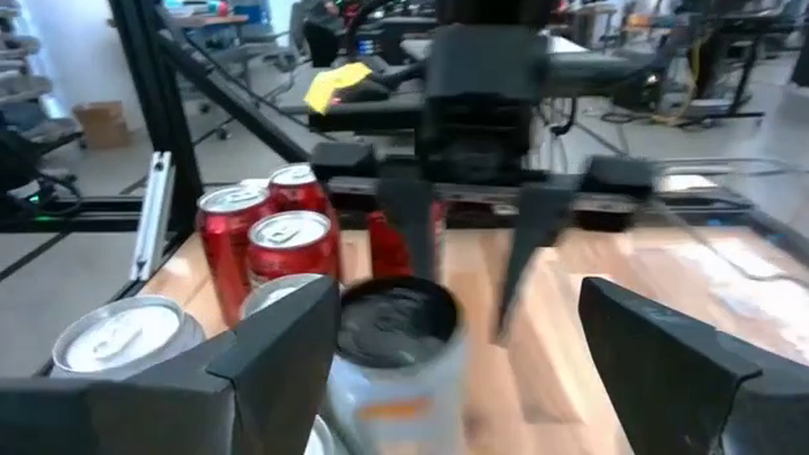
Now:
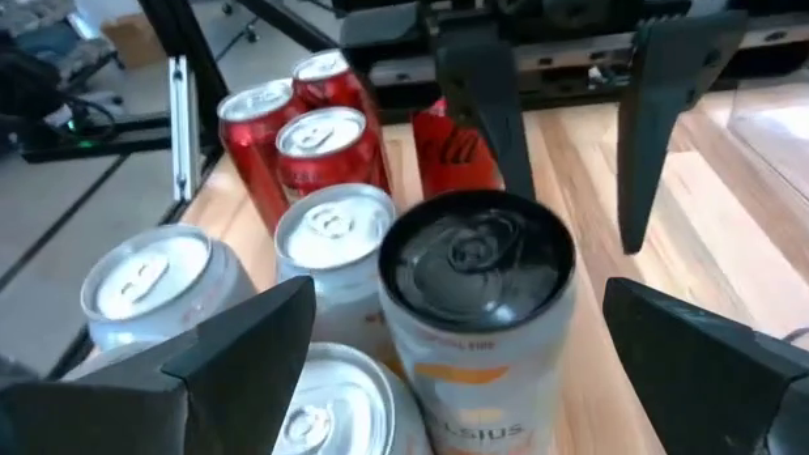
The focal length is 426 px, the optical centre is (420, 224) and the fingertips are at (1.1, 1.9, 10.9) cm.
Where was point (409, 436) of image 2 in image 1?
out of view
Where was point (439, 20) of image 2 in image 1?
[383, 158]
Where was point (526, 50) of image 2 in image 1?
[441, 186]
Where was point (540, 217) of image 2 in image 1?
[439, 295]
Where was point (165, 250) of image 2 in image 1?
[139, 316]
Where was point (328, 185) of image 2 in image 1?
[291, 273]
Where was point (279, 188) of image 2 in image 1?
[243, 274]
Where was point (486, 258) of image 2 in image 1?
[404, 323]
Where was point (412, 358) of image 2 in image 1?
[348, 408]
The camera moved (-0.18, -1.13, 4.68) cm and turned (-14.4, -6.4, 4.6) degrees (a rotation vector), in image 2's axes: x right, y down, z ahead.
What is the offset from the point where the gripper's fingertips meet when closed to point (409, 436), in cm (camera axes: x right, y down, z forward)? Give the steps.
Same point in image 1: out of view, so can't triangulate
Depth ≈ 12.3 cm
Right of the camera = (x - centre x) × depth / focal length = (409 - 420) × 12.3 / 426 = -0.3 cm
Down from the camera = (y - centre y) × depth / focal length = (436 - 224) × 12.3 / 426 = 6.1 cm
From the fingertips = (right, down, depth) - fingertips = (-0.3, 6.1, 12.3) - (1.1, 1.9, 10.9) = (-1.4, 4.2, 1.4) cm
Between the fingers? no
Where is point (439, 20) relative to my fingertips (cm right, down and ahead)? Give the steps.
Same point in image 1: (383, 158)
Lens distortion: small, but there's too little parallax to triangulate reliably
Depth ≈ 16.3 cm
Right of the camera = (x - centre x) × depth / focal length = (439 - 420) × 16.3 / 426 = 0.7 cm
Down from the camera = (y - centre y) × depth / focal length = (20 - 224) × 16.3 / 426 = -7.8 cm
From the fingertips = (right, down, depth) - fingertips = (0.7, -7.8, 16.3) - (1.1, 1.9, 10.9) = (-0.4, -9.7, 5.4) cm
Between the fingers? no
